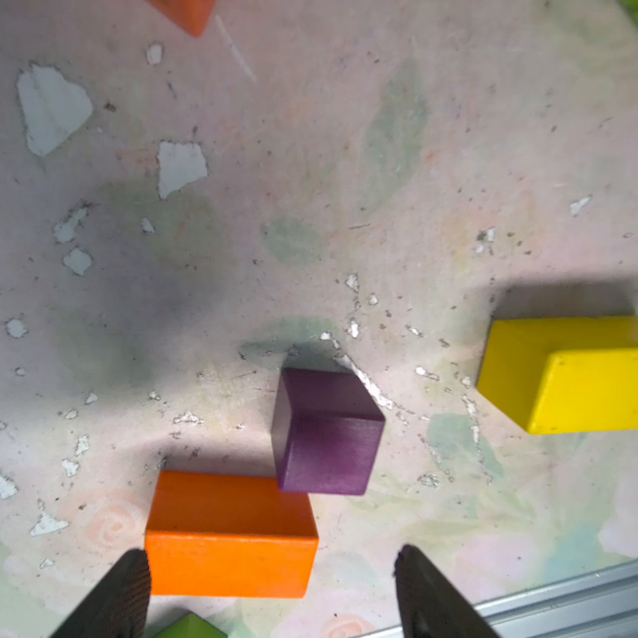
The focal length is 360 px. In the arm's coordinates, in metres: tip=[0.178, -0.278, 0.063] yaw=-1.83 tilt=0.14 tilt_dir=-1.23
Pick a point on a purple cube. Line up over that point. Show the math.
Purple cube: at (327, 425)
Spot straight below the gripper: (260, 427)
Offset right in the image ≈ 0.018 m
Offset up in the image ≈ 0.018 m
Image right, in the arm's axes = (cos(yaw), sin(yaw)) = (cos(-1.83), sin(-1.83)) = (-0.256, -0.967)
Image up, in the arm's axes = (-sin(yaw), cos(yaw)) = (0.967, -0.256)
Move = offset right × image right + offset up × image up = 0.018 × (-0.256, -0.967) + 0.018 × (0.967, -0.256) = (0.013, -0.022) m
Target = tip + move = (0.178, -0.278) + (0.013, -0.022) = (0.191, -0.300) m
Distance to move = √(0.013² + (-0.022)²) = 0.026 m
Lined up to begin with (within 0.02 m)? 0.026 ≥ 0.02, so no
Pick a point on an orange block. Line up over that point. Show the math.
Orange block: at (230, 531)
Spot straight below the gripper: (260, 427)
Offset right in the image ≈ -0.013 m
Offset up in the image ≈ -0.021 m
Image right, in the arm's axes = (cos(yaw), sin(yaw)) = (cos(-1.83), sin(-1.83)) = (-0.256, -0.967)
Image up, in the arm's axes = (-sin(yaw), cos(yaw)) = (0.967, -0.256)
Move = offset right × image right + offset up × image up = -0.013 × (-0.256, -0.967) + (-0.021) × (0.967, -0.256) = (-0.017, 0.018) m
Target = tip + move = (0.178, -0.278) + (-0.017, 0.018) = (0.161, -0.260) m
Distance to move = √((-0.017)² + 0.018²) = 0.025 m
Lined up to begin with (within 0.02 m)? 0.025 ≥ 0.02, so no
